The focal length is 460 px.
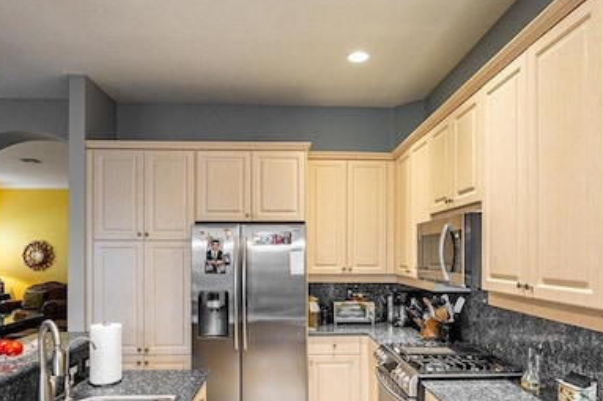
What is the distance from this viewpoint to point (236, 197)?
11.9 ft

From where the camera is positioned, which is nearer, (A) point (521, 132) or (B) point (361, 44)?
(A) point (521, 132)

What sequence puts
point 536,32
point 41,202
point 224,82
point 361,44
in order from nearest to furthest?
point 536,32
point 361,44
point 224,82
point 41,202

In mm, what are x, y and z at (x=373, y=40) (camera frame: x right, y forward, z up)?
(469, 3066, 1011)

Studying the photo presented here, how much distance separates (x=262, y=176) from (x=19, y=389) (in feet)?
7.42

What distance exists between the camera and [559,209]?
64.3 inches

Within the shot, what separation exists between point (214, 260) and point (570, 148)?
250cm

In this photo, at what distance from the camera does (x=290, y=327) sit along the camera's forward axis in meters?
3.41

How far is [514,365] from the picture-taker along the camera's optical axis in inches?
94.1

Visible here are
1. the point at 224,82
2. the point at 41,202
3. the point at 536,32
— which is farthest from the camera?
the point at 41,202

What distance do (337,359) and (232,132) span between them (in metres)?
2.20

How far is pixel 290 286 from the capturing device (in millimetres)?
3433

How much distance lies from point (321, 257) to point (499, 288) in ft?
6.70

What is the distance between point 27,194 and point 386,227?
7558mm

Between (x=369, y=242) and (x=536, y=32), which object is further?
(x=369, y=242)

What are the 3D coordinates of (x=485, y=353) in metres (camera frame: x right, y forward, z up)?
(1.15, 2.72, -0.95)

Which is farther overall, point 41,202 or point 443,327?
point 41,202

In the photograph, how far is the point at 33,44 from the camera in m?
3.15

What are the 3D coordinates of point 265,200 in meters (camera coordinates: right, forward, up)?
(-0.28, 3.63, -0.02)

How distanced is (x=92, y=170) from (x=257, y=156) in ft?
4.15

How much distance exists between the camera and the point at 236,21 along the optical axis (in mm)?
2821

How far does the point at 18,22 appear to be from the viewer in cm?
288

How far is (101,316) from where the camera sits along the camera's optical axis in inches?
136
